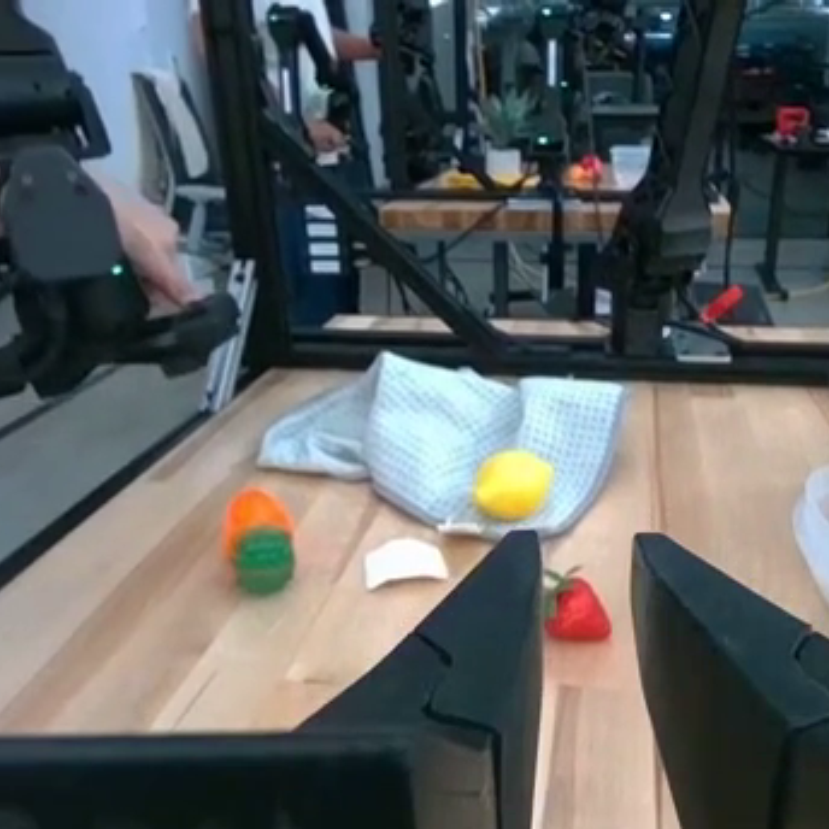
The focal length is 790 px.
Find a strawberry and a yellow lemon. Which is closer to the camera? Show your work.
Strawberry: pixel (574, 610), depth ≈ 39.1 cm
Yellow lemon: pixel (512, 492), depth ≈ 48.6 cm
Comparison: 39.1 < 48.6
Closer: strawberry
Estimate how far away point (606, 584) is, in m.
0.443
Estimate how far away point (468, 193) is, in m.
1.831
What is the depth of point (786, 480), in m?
0.553
